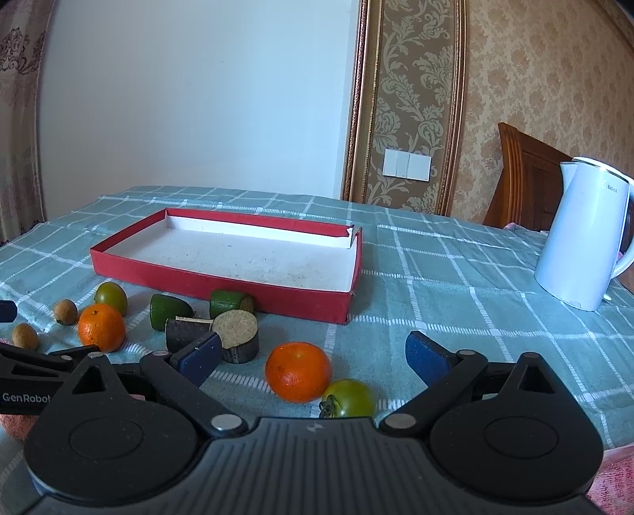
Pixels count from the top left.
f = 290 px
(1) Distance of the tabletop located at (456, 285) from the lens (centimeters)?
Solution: 37.1 cm from the camera.
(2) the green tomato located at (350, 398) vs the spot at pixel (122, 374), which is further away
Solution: It would be the green tomato located at (350, 398).
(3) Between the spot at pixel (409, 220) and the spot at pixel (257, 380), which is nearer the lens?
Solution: The spot at pixel (257, 380) is closer.
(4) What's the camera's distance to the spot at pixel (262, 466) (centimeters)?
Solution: It's 4.3 cm away.
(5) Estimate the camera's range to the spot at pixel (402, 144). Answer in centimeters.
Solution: That's 89.7 cm.
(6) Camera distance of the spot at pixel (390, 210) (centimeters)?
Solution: The camera is 69.6 cm from the spot at pixel (390, 210).
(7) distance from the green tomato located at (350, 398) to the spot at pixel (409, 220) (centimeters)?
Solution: It's about 54.7 cm.
